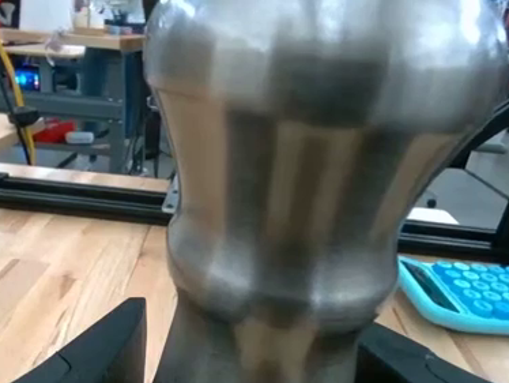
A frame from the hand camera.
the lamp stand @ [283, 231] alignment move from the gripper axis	0.3 centimeters right and 3.5 centimeters up
